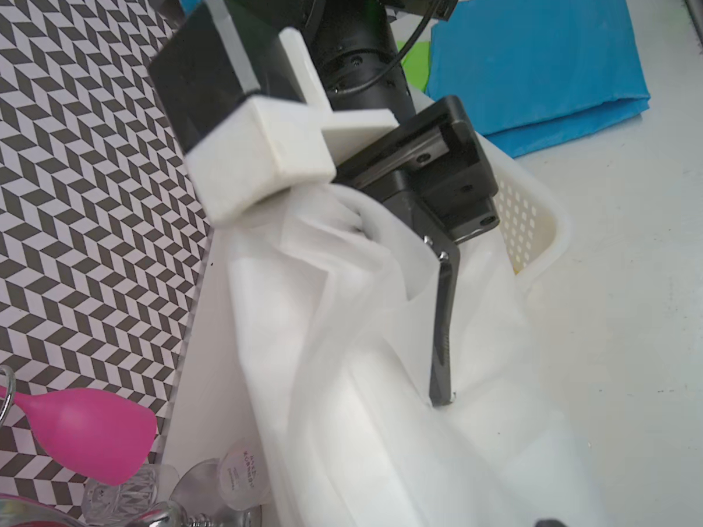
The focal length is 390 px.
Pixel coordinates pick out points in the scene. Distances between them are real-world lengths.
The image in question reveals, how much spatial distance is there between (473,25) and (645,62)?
20.1 cm

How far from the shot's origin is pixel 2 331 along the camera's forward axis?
1.342 feet

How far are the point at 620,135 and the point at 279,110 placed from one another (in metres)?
0.44

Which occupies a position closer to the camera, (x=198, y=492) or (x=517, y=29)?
(x=198, y=492)

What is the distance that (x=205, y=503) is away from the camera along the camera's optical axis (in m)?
0.41

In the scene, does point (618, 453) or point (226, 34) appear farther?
point (618, 453)

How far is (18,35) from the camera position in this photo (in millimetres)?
484

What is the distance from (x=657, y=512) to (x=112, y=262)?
0.65 m

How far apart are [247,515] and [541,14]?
0.64 metres

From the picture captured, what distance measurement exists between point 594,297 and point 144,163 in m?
0.64

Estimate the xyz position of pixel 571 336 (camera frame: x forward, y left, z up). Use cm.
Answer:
(37.5, -19.4, -6.3)

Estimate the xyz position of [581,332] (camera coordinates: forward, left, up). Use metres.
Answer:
(0.373, -0.201, -0.059)

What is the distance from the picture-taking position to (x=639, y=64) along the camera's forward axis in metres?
0.44

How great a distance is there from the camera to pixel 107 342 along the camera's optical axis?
513 mm

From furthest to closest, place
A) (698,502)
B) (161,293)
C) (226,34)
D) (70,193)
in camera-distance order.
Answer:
(161,293) → (70,193) → (698,502) → (226,34)

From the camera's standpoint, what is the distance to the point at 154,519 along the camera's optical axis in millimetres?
359

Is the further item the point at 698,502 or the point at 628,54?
the point at 628,54

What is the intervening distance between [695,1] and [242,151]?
562 mm

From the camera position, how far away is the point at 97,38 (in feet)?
1.92

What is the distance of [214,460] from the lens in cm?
44.4

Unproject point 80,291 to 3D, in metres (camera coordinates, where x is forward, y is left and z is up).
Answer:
(0.496, 0.375, -0.036)

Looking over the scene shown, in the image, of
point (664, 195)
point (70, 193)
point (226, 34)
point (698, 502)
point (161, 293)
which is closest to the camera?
point (226, 34)

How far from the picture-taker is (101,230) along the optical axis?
536mm
